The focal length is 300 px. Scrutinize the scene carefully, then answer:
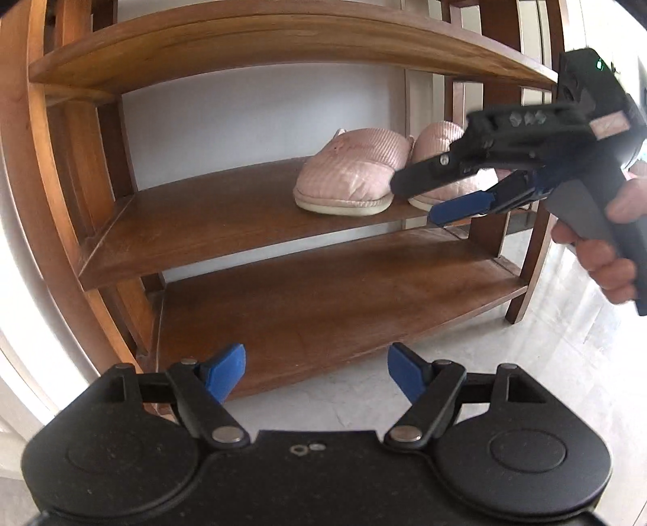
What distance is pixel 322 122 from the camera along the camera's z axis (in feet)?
1.679

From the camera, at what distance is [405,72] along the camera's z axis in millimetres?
503

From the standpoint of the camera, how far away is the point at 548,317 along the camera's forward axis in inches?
20.62

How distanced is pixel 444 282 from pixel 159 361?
18.09 inches

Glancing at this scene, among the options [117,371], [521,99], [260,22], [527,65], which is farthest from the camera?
[521,99]

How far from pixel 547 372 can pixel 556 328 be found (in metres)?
0.142

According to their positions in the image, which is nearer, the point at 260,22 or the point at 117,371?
the point at 117,371

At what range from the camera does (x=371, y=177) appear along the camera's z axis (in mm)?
247

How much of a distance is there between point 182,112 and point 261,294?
0.336m

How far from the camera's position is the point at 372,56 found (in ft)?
1.184

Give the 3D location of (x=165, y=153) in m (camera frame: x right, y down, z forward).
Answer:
(-0.260, -0.206, 0.434)

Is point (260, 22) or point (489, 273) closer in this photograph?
point (260, 22)

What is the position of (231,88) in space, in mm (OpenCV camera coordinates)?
(-149, -315, 424)

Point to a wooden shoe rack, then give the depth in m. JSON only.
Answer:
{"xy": [251, 225], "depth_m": 0.252}

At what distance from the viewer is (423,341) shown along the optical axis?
0.513 meters

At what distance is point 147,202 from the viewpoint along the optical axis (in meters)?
0.364

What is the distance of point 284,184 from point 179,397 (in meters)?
0.319

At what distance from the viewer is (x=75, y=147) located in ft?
0.760
